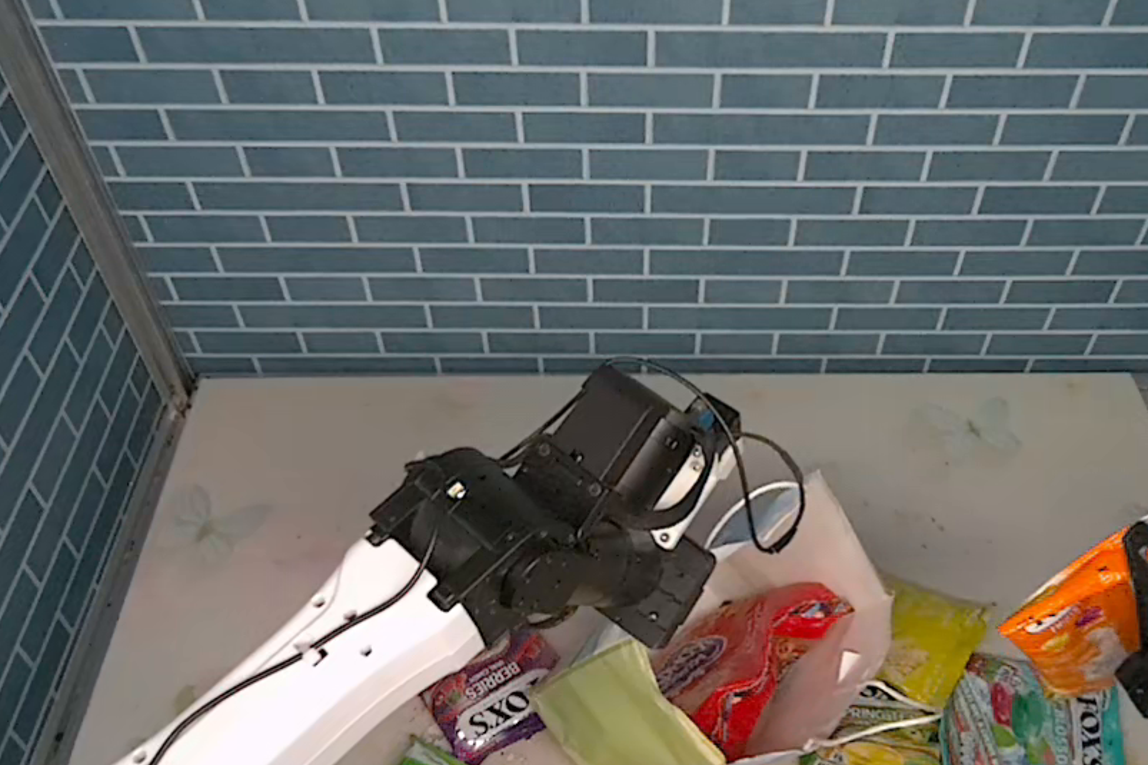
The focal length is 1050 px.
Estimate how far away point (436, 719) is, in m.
0.94
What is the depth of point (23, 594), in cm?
97.9
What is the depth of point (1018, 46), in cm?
95.7
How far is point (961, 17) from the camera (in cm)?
93.7
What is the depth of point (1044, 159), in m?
1.05
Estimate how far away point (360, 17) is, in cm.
93.7
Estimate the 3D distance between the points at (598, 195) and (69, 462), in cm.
59.4
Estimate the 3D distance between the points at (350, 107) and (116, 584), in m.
0.55
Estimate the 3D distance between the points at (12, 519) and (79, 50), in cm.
42.9
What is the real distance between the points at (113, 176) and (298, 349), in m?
0.27
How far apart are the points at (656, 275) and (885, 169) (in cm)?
26.5
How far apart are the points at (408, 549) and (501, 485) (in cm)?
5.3
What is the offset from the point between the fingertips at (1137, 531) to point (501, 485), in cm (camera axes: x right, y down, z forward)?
-33.6, -2.6, -7.9
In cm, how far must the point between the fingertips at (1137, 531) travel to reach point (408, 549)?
38.8
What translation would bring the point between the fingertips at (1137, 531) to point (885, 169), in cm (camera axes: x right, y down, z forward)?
-2.4, -33.6, 48.1
